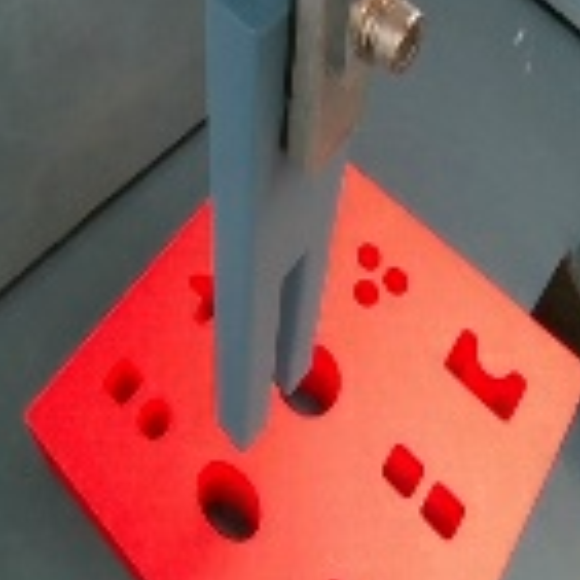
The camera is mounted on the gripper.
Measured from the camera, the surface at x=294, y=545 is 33.3 centimetres away.
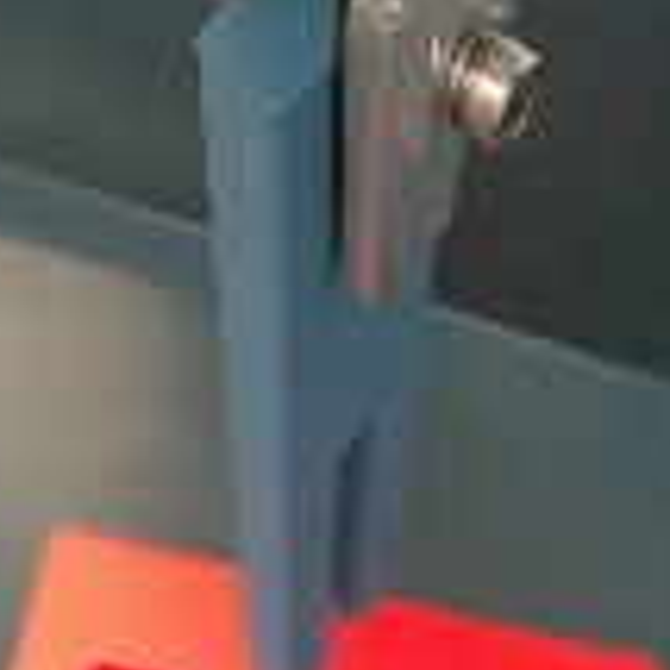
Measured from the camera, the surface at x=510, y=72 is 11.6 centimetres away.
